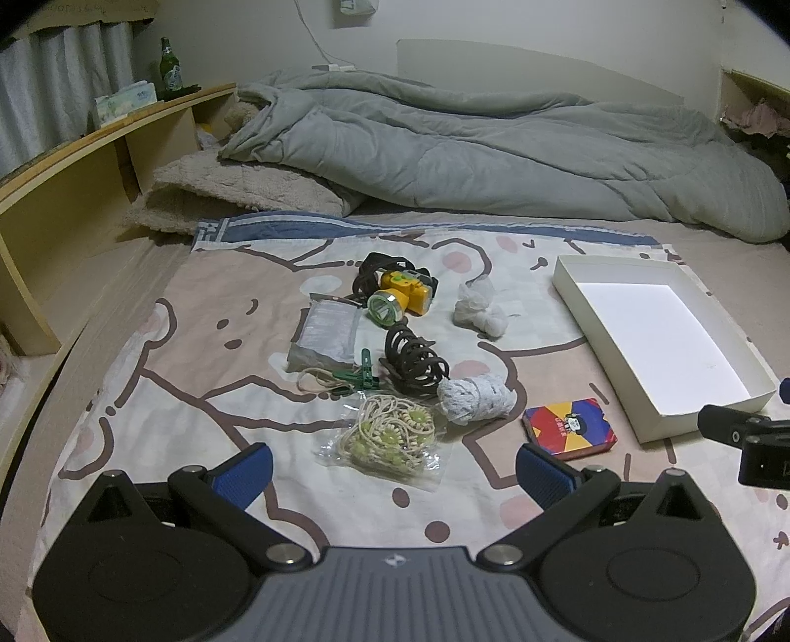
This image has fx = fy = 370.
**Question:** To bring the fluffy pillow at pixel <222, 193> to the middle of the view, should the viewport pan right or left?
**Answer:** left

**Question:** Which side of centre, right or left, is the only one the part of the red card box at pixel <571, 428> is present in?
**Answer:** right

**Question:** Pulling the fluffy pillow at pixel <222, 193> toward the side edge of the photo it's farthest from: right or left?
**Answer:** right

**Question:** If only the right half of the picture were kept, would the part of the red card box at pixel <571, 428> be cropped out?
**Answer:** no

